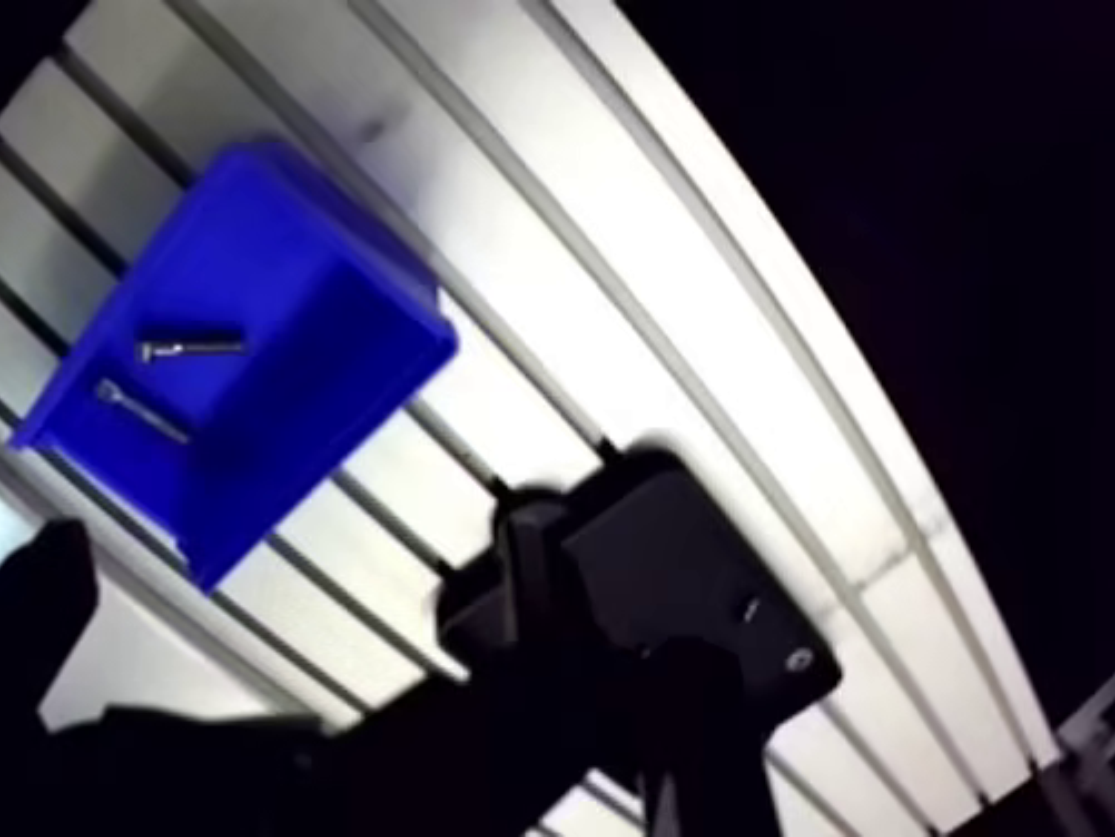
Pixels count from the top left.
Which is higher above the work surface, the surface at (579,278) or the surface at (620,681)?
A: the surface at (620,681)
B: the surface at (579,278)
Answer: A
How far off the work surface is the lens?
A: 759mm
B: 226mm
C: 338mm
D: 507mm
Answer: C
